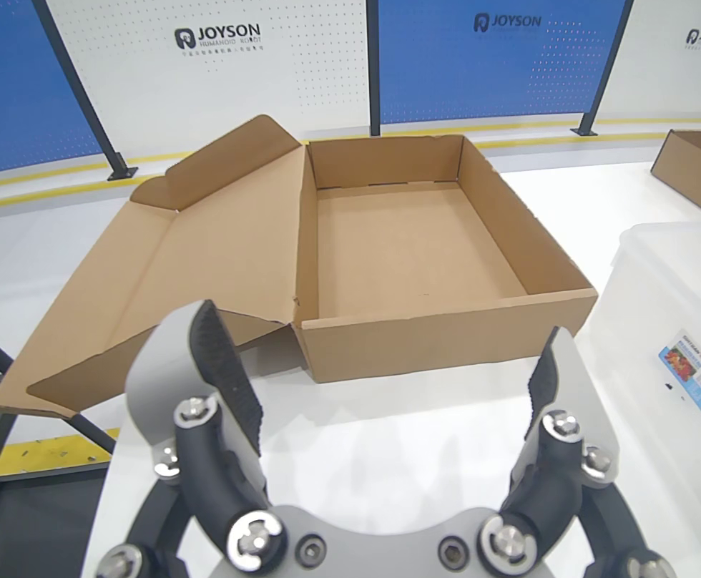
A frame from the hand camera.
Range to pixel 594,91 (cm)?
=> 196.8 centimetres
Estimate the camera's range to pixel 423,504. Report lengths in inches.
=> 8.1 inches
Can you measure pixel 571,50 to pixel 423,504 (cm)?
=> 245.7 centimetres
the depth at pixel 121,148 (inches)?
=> 74.4 inches
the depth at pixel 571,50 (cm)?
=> 180.9 centimetres
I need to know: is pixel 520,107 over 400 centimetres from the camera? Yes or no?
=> no
